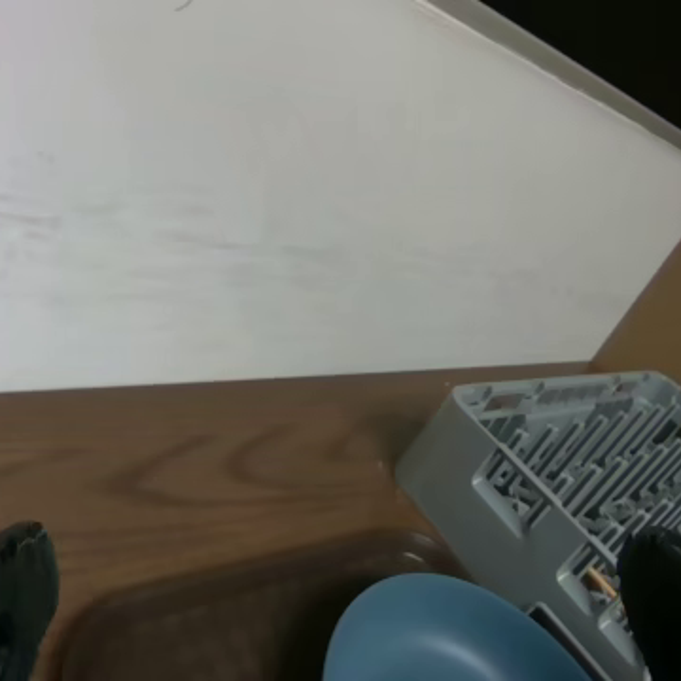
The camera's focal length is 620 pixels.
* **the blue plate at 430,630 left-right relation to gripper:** right
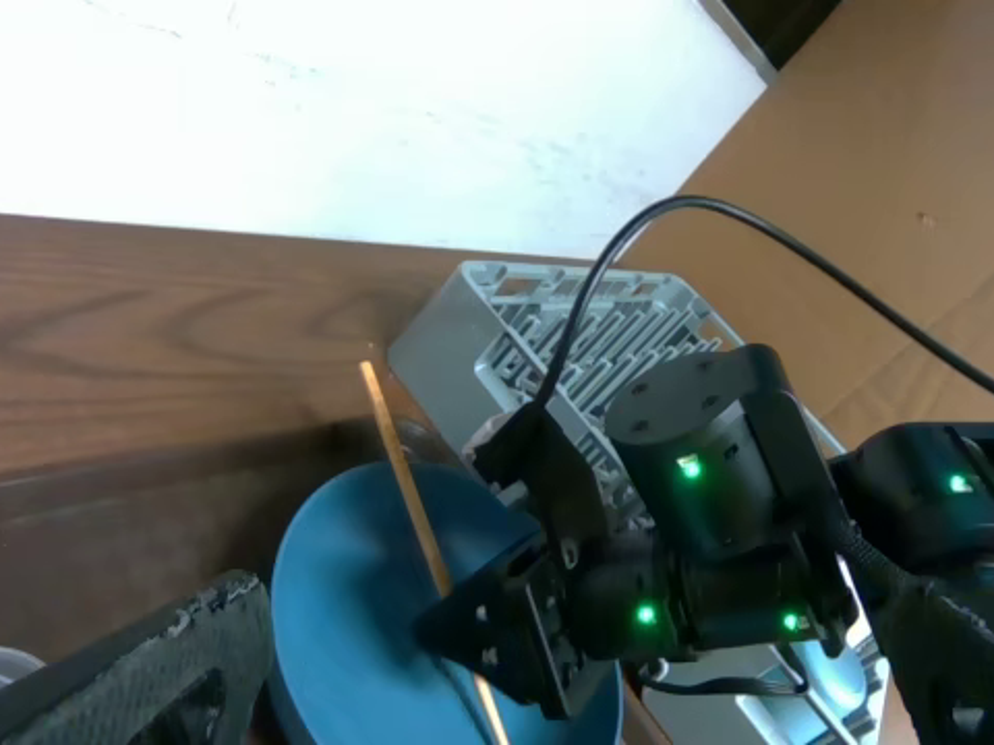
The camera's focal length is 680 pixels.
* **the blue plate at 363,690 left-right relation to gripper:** left
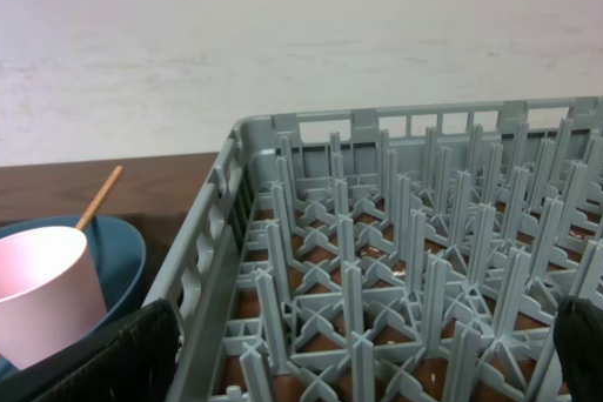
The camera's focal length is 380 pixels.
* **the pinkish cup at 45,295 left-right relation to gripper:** left
